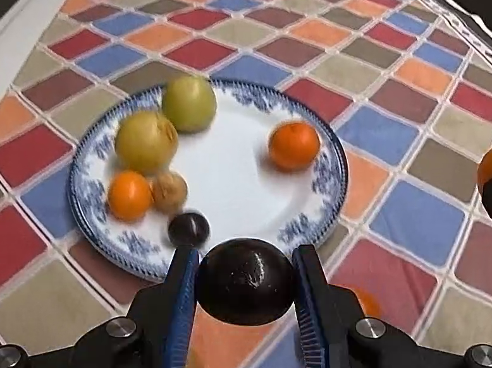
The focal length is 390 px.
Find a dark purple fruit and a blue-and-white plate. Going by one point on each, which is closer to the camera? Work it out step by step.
Dark purple fruit: pixel (243, 279), depth ≈ 10.0 cm
Blue-and-white plate: pixel (247, 200), depth ≈ 28.3 cm
Comparison: 10.0 < 28.3
Closer: dark purple fruit
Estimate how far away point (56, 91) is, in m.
0.38
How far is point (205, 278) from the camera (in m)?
0.10
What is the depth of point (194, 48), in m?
0.45
